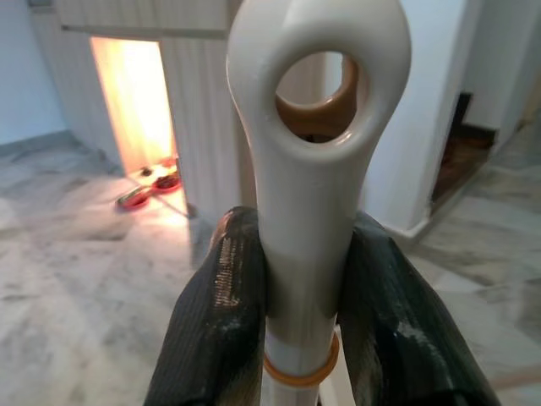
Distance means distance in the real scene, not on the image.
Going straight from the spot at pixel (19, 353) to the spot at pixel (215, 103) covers 86.9 cm.
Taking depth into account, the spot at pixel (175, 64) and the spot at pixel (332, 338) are 116.0 cm apart.
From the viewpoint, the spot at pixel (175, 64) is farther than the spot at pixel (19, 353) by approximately 17.3 cm.
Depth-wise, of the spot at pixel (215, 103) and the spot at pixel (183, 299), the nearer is the spot at pixel (183, 299).
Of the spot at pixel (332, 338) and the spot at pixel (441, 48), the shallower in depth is the spot at pixel (332, 338).
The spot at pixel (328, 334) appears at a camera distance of 8.8 cm.
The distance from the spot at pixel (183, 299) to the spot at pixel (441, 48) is 108.1 cm.
